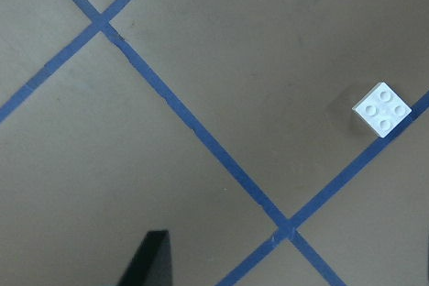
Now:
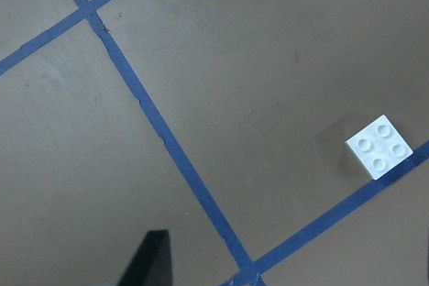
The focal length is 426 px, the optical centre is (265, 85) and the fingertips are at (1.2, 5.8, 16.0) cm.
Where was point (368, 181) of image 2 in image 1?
[376, 138]
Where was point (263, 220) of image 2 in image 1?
[291, 184]
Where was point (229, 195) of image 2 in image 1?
[259, 168]
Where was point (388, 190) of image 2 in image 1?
[393, 143]
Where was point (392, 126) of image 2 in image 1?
[392, 91]
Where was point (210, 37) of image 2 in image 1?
[219, 32]
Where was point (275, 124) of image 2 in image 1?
[290, 102]
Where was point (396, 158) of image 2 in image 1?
[398, 117]
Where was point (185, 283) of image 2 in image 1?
[233, 246]
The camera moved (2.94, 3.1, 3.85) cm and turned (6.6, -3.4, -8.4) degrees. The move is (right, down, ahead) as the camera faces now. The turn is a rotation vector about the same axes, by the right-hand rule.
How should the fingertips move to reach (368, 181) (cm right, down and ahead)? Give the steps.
In image 1: (376, 138)
Lens distortion: small
With the camera's turn undone = (376, 138) rotated by (-6.6, 3.4, 8.4) degrees = (393, 208)
Parallax in y = 208 - 181 = 27 px
Pixels from centre = 208 - 85 = 123 px
Depth = (focal length * move down - pixels from centre * move ahead) / parallax = (426 * 3.1 - 123 * 3.85) / 27 = (1320.6 - 473.55) / 27 = 847.05 / 27 = 31.4 cm
Right of the camera = (x - centre x) * depth / focal length = (368 - 265) * 31.4 / 426 = 7.6 cm
Down from the camera = (y - centre y) * depth / focal length = (181 - 85) * 31.4 / 426 = 7.1 cm
From the fingertips = (right, down, depth) - fingertips = (7.6, 7.1, 31.4) - (1.2, 5.8, 16.0) = (6.4, 1.3, 15.4) cm
Between the fingers? no
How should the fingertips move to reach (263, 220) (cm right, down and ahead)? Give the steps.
In image 1: (291, 184)
Lens distortion: small
With the camera's turn undone = (291, 184) rotated by (-6.6, 3.4, 8.4) degrees = (299, 243)
Parallax in x = 299 - 263 = 36 px
Pixels from centre = 299 - 265 = 34 px
Depth = (focal length * move right - pixels from centre * move ahead) / parallax = (426 * 2.94 - 34 * 3.85) / 36 = (1252.44 - 130.9) / 36 = 1121.54 / 36 = 31.2 cm
Right of the camera = (x - centre x) * depth / focal length = (263 - 265) * 31.2 / 426 = -0.1 cm
Down from the camera = (y - centre y) * depth / focal length = (220 - 85) * 31.2 / 426 = 9.9 cm
From the fingertips = (right, down, depth) - fingertips = (-0.1, 9.9, 31.2) - (1.2, 5.8, 16.0) = (-1.3, 4.1, 15.2) cm
Between the fingers? no
